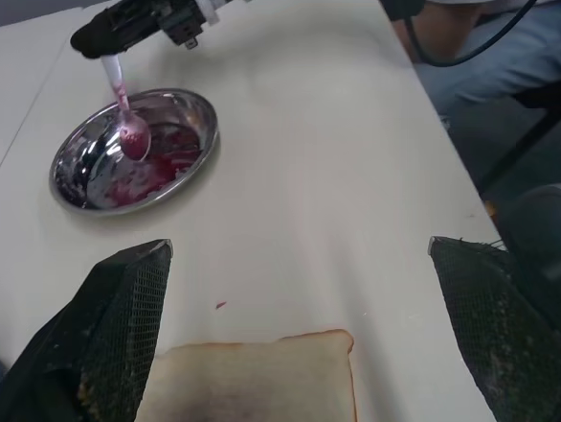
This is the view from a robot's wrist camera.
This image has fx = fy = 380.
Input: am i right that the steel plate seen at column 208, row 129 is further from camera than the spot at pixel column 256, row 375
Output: Yes.
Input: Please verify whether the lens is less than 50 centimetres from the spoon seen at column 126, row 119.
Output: Yes.
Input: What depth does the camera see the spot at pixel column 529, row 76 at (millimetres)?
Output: 779 millimetres.
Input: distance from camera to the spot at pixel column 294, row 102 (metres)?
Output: 0.331 metres.
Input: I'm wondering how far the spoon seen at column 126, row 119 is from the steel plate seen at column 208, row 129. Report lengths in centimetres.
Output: 7.6 centimetres.
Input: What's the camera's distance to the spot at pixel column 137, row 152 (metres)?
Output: 0.312 metres.
